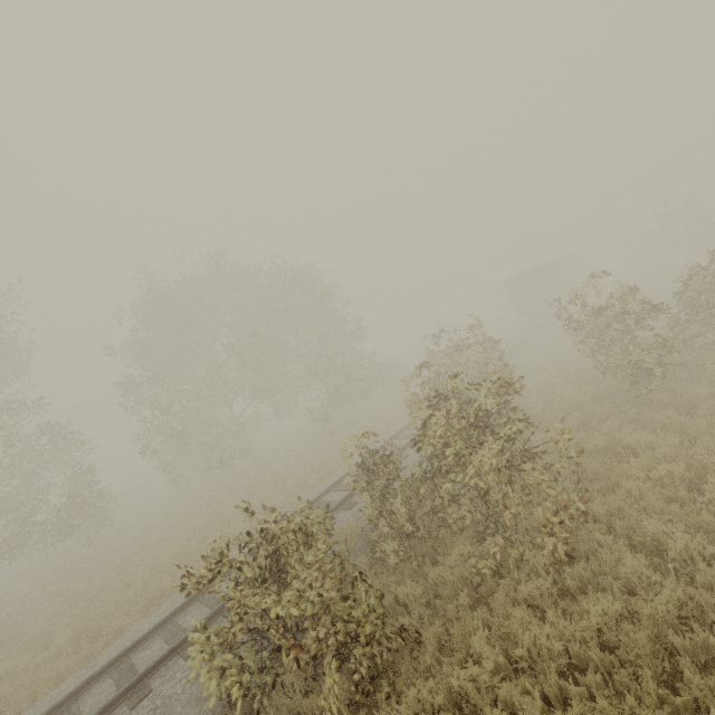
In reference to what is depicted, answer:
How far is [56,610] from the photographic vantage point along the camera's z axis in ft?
46.9

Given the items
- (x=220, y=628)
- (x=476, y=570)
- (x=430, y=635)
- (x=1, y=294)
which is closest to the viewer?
(x=220, y=628)

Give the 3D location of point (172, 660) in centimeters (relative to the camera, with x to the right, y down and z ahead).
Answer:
(-389, 638, 752)

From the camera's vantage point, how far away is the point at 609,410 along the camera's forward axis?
10.9m

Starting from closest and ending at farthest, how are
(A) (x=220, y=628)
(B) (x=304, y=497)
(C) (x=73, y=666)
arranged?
(A) (x=220, y=628) → (C) (x=73, y=666) → (B) (x=304, y=497)

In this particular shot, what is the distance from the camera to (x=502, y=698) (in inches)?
190

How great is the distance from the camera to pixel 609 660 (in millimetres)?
4770

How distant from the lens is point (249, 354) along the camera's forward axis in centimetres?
2322

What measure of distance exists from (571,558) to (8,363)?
26.2 m

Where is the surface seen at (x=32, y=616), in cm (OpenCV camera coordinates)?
(-1337, 1065, 1473)

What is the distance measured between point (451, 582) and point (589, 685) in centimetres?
243

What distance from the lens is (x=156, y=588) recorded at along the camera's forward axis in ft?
38.7

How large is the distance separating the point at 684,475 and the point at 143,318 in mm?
27346

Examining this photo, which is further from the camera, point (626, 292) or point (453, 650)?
point (626, 292)

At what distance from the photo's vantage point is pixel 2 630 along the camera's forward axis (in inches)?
559

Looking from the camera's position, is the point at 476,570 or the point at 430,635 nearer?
the point at 430,635

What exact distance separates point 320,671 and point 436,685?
199cm

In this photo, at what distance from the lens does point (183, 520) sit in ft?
61.6

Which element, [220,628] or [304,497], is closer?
[220,628]

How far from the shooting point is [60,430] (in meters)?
19.0
